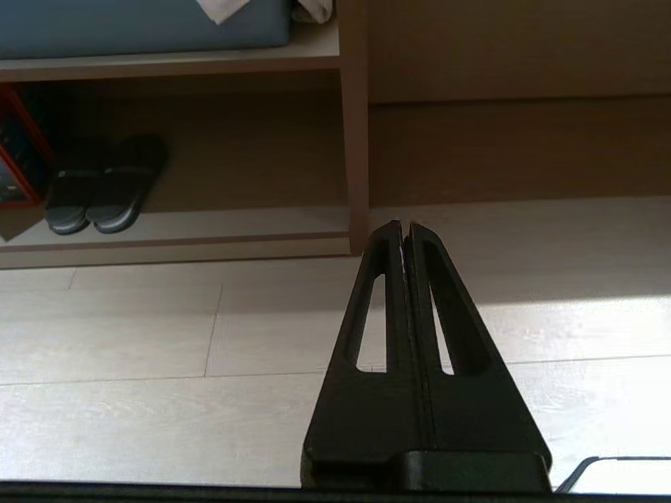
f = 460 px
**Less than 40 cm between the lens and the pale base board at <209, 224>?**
No

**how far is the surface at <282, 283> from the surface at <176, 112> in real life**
Approximately 55.5 cm

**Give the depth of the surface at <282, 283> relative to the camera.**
Approximately 90.6 cm

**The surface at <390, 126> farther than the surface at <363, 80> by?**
Approximately 54.2 cm

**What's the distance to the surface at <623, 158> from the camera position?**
Approximately 105.0 cm

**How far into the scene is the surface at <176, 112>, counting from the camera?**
Approximately 115.0 cm

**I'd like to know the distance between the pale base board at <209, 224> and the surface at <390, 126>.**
Approximately 54.6 cm

